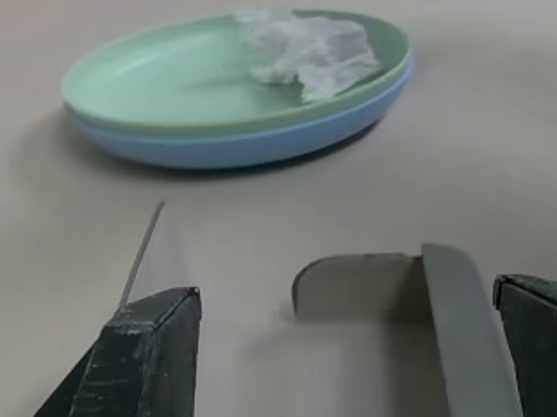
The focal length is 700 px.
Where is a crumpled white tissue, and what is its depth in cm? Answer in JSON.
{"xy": [311, 49], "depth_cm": 38.4}
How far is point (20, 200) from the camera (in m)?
0.33
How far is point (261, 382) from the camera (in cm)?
21.1
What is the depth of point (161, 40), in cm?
47.5
